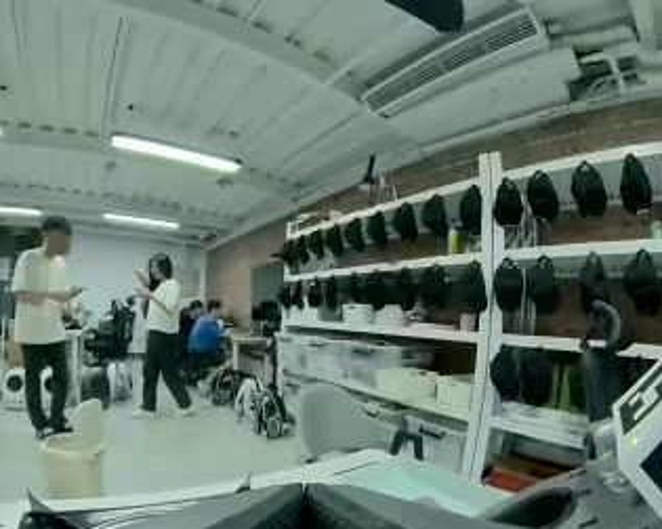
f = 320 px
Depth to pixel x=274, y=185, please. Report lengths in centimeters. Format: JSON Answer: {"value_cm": 436.4}
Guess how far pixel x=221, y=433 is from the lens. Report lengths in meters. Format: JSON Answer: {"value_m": 2.430}
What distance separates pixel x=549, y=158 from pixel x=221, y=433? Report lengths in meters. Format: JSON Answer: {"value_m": 3.442}
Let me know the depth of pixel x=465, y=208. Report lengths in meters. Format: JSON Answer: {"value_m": 1.767}
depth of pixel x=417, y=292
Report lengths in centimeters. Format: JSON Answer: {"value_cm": 206.7}
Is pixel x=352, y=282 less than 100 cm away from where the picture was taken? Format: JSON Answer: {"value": false}
